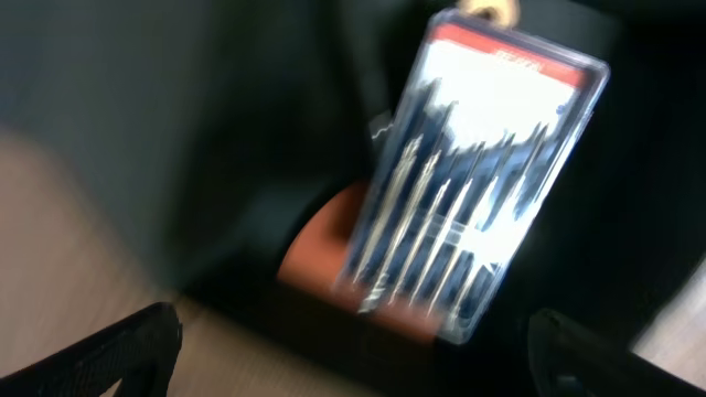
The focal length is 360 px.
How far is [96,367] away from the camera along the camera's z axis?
6.6cm

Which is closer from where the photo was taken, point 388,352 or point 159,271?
point 388,352

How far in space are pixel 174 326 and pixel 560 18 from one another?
20.6 cm

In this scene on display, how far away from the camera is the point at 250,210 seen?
22.7cm

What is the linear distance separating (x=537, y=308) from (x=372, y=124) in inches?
5.43

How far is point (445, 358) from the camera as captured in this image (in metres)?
0.198

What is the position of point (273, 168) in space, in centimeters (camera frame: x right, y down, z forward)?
(-5.1, -1.9, 21.9)

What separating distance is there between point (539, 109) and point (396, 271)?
3.88 inches

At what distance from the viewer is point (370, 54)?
7.64 inches

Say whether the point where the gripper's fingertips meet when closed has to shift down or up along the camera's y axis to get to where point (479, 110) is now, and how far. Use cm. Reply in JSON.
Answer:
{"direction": "up", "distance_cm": 7.2}

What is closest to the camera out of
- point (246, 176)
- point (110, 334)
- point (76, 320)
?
point (110, 334)

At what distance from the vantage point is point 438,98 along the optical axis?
0.158m

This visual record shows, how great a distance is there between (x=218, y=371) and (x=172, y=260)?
8.9cm

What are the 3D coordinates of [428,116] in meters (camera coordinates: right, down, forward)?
(0.032, -0.037, 0.161)

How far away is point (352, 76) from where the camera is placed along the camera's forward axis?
0.651 feet

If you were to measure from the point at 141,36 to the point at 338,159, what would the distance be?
0.473ft

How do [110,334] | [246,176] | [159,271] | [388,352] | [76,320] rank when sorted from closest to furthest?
1. [110,334]
2. [388,352]
3. [246,176]
4. [159,271]
5. [76,320]

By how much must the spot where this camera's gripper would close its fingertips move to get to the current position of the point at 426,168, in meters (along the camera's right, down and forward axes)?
(0.033, -0.048, 0.070)

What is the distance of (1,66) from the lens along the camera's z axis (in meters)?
0.239

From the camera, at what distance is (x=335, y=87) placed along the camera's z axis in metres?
0.202

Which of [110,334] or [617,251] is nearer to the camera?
[110,334]

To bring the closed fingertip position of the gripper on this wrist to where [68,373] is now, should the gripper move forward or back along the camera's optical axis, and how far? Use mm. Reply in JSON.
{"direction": "back", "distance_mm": 35}

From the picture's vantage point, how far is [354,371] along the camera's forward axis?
167mm

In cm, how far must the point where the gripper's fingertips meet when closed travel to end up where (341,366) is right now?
8.5

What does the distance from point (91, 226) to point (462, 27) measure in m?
0.274

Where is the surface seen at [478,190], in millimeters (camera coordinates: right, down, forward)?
(56, -4, 163)
